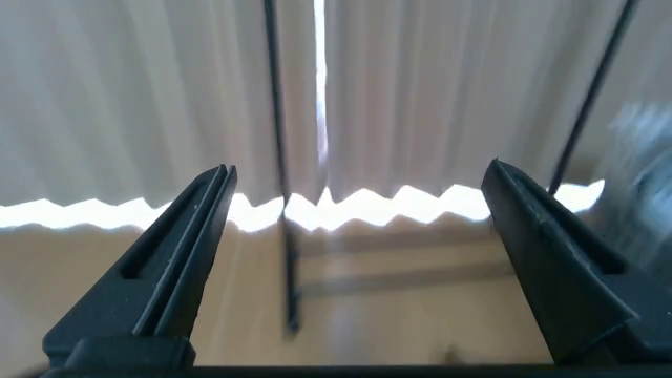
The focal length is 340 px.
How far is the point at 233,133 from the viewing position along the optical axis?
1073mm

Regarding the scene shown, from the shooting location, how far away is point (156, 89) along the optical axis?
1001 millimetres

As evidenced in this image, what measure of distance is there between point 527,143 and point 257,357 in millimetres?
1034

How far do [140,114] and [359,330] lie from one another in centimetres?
89.1

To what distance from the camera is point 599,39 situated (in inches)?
36.77

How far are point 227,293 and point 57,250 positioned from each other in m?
0.605

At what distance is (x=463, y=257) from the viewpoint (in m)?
1.030

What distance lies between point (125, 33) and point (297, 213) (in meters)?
0.725

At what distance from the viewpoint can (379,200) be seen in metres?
1.217

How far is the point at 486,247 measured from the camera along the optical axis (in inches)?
41.87

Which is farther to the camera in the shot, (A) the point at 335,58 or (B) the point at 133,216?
(B) the point at 133,216

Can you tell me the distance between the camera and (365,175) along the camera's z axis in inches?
46.65

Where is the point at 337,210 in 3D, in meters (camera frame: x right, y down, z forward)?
(0.021, 0.081, 1.207)

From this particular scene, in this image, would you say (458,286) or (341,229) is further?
(341,229)

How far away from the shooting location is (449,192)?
1.232 m

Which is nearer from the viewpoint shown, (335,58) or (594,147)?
(335,58)

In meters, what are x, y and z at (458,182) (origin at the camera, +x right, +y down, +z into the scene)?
(0.452, -0.019, 1.214)

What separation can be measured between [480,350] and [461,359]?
56 mm

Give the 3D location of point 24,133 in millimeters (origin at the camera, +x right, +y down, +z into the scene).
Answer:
(-959, -166, 1065)

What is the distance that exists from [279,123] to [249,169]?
0.407m

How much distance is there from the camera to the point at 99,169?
1.136m
